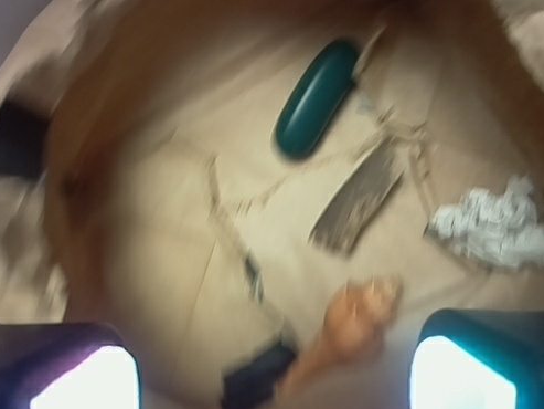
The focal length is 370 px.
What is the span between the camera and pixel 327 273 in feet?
0.66

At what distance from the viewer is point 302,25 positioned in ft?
0.71

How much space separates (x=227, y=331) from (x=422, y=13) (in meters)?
0.21

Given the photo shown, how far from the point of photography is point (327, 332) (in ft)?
0.63

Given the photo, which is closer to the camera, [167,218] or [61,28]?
[61,28]

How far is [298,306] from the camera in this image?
0.20m

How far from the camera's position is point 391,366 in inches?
7.36

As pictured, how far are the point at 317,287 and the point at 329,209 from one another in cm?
4.4

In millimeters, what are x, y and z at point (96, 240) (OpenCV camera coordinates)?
(-115, 23, 231)

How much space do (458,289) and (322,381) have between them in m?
0.09

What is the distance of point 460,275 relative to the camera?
0.617ft

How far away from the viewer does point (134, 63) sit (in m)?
0.20

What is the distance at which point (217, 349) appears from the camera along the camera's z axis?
0.21 m

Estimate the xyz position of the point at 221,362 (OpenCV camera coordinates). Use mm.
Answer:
(-29, 91, 206)

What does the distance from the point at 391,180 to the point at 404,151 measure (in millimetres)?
19

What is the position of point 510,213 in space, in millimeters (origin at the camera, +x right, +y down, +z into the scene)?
(114, 4, 172)

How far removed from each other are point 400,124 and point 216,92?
11.2 cm

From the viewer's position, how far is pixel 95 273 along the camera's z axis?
0.23m

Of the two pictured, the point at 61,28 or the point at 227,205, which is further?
the point at 227,205

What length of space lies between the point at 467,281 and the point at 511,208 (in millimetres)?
43
